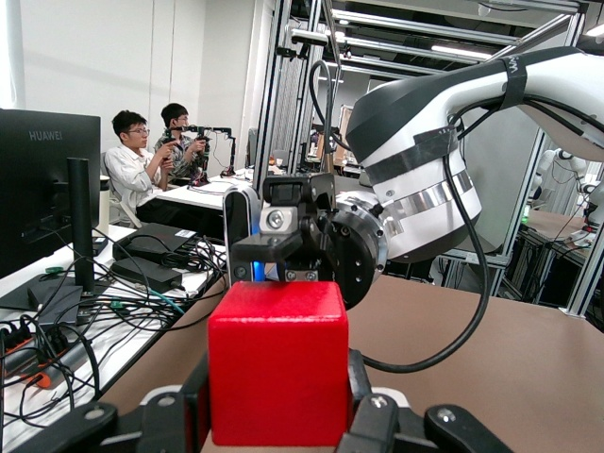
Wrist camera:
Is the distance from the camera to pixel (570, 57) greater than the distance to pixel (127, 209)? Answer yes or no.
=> no
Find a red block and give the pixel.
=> (278, 363)
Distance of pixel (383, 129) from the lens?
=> approximately 13.8 in
